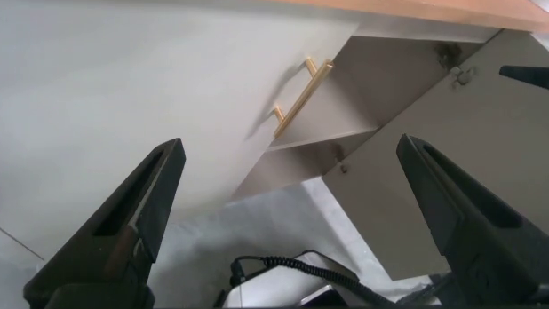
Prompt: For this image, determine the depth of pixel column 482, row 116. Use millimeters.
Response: Maybe 573 millimeters.

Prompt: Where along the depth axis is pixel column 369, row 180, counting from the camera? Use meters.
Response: About 0.851 meters from the camera.

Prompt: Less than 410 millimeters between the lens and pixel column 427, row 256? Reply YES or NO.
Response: NO.

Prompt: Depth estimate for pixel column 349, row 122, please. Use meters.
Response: About 0.723 meters.

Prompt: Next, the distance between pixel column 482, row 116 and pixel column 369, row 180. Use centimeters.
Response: Around 34.4 centimeters, point to point.

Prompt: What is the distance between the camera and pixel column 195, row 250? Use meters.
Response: The depth is 0.815 meters.

